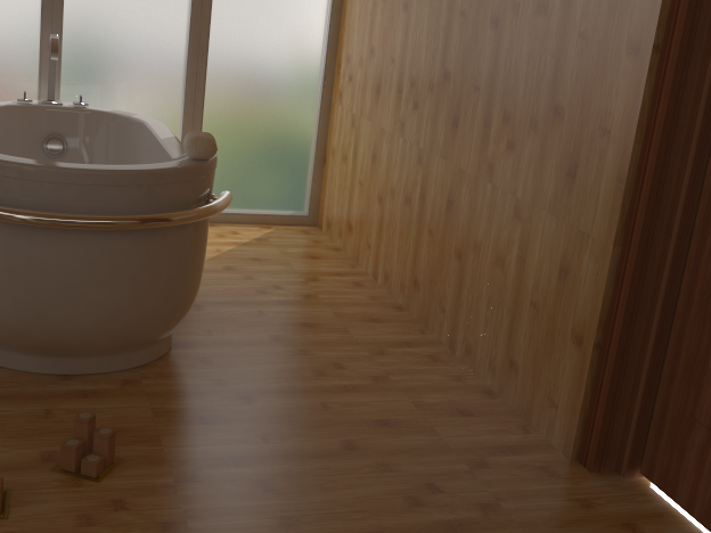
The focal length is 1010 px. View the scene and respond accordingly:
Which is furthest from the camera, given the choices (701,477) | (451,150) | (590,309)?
(451,150)

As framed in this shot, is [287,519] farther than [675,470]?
No

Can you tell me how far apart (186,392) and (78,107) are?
1817 millimetres

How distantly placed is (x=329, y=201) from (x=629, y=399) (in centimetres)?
250

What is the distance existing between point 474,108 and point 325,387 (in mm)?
1137

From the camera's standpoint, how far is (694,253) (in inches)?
107

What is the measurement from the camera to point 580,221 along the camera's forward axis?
9.71 feet

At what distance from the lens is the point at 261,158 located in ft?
16.9

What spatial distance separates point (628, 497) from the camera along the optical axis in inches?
111

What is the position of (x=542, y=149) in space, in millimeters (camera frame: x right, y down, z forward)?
(582, -364, 3162)

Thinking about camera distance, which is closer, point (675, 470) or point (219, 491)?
point (219, 491)

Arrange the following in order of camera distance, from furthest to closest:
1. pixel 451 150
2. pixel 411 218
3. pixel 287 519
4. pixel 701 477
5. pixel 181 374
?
pixel 411 218
pixel 451 150
pixel 181 374
pixel 701 477
pixel 287 519

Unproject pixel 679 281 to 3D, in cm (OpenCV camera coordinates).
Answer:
(88, 4, 278)

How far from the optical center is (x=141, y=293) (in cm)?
301

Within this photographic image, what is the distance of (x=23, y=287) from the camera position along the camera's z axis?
9.45 ft

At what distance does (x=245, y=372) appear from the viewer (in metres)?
3.31

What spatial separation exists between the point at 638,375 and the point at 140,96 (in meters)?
2.92

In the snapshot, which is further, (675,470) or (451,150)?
(451,150)

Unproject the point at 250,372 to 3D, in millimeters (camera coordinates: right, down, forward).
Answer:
(-347, 350, 3318)

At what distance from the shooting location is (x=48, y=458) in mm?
2612

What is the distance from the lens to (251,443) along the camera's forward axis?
112 inches

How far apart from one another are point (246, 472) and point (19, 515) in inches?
23.6

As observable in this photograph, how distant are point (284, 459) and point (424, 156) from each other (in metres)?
1.64
